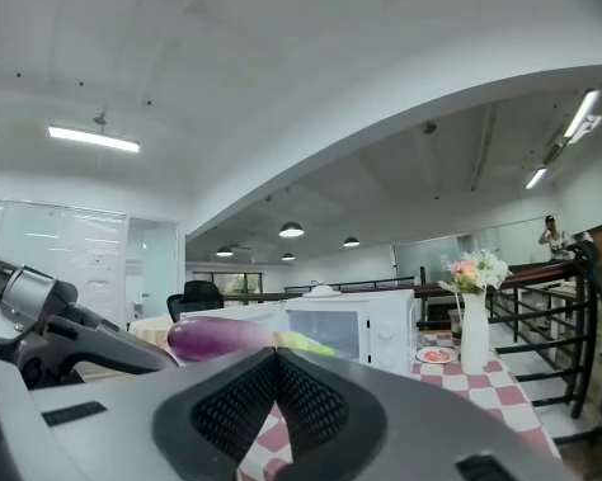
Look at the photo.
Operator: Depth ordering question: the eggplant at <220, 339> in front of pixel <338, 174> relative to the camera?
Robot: yes
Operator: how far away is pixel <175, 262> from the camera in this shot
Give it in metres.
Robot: 3.08
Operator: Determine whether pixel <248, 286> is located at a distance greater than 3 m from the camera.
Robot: yes
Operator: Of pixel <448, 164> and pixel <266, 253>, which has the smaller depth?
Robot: pixel <448, 164>
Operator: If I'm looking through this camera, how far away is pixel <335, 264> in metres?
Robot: 5.43
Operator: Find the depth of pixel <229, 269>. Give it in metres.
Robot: 5.23
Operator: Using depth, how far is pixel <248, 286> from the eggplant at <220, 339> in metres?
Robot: 5.39
